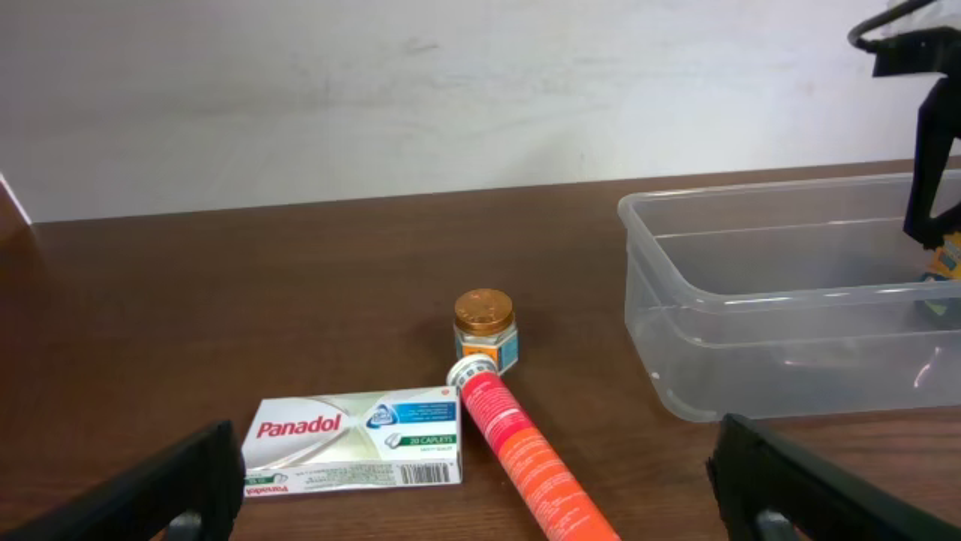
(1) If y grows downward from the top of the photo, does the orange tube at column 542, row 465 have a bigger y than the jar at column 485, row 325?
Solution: Yes.
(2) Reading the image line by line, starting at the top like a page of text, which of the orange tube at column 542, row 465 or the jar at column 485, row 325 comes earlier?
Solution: The jar.
